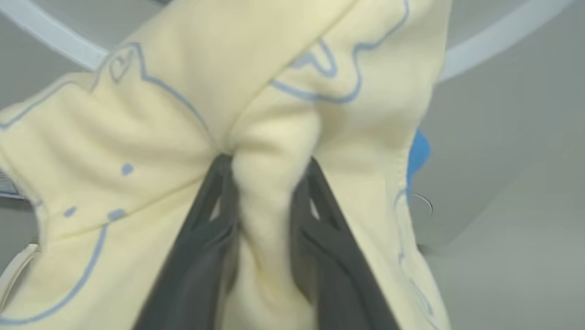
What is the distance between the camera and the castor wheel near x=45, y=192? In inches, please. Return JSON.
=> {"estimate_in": null}
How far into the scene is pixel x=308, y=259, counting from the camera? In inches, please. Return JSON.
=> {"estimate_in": 3.3}
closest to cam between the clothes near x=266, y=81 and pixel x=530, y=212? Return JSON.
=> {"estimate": "clothes near x=266, y=81"}
